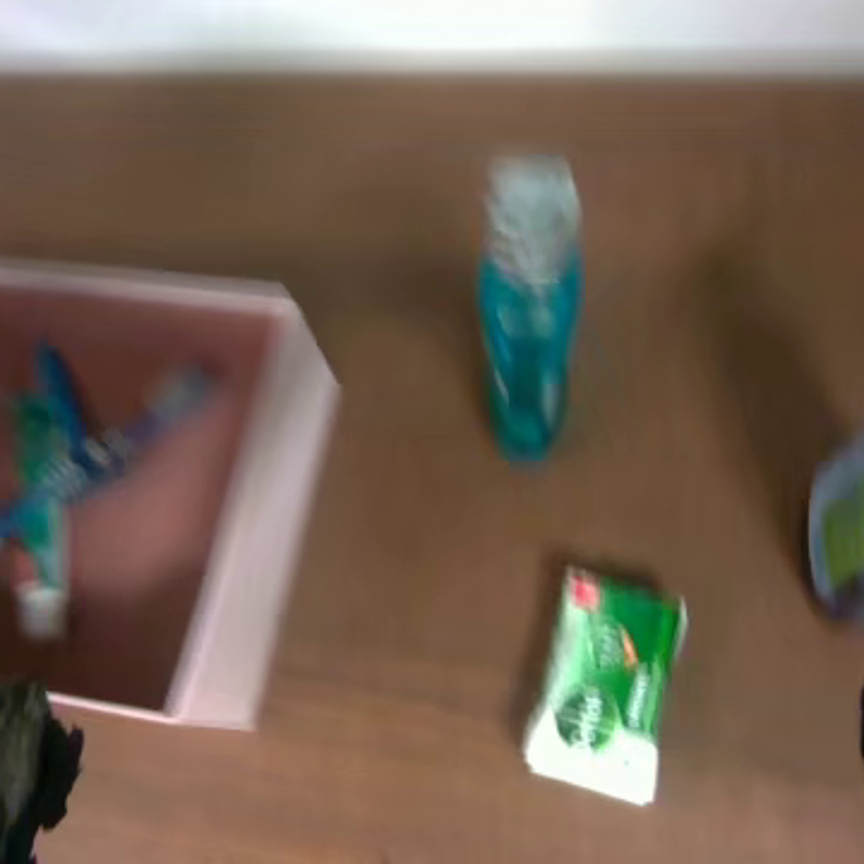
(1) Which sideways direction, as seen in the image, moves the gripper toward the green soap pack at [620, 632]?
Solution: Right
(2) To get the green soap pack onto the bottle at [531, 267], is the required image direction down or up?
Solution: Up
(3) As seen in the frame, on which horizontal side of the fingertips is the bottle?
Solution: Right
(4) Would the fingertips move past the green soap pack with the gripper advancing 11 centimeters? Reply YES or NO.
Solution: NO
